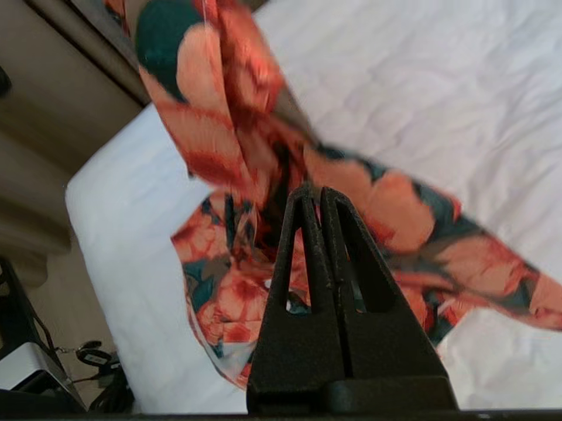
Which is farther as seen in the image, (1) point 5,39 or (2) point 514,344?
(1) point 5,39

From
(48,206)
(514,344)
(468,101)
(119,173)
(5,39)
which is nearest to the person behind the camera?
(514,344)

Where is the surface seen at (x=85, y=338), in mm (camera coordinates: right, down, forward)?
(-778, 510, 1503)

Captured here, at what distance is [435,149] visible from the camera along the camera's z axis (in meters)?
0.555

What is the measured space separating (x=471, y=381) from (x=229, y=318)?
0.333 meters

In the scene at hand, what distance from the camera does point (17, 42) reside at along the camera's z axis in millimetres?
1114

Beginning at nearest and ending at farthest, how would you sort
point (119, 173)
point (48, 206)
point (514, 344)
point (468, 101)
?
point (514, 344), point (468, 101), point (119, 173), point (48, 206)

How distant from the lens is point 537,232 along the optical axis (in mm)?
461

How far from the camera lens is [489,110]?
547 mm

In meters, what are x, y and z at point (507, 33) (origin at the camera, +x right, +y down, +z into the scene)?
(0.359, -0.281, 0.584)

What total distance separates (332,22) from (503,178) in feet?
1.445

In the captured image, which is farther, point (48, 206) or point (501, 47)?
point (48, 206)

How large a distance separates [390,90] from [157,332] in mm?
549

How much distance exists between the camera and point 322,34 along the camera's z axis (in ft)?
2.377

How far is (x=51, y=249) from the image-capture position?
1.639 meters

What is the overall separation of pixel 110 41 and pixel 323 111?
102.0 cm

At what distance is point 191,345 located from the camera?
0.572m

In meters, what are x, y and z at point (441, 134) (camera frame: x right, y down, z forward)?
(0.240, -0.115, 0.561)

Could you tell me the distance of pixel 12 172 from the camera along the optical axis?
1.316 metres

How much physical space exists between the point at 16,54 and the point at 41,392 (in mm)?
1022

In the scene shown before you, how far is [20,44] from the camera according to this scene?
1.119m

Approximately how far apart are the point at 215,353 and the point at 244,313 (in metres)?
0.071

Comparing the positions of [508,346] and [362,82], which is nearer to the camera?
[508,346]
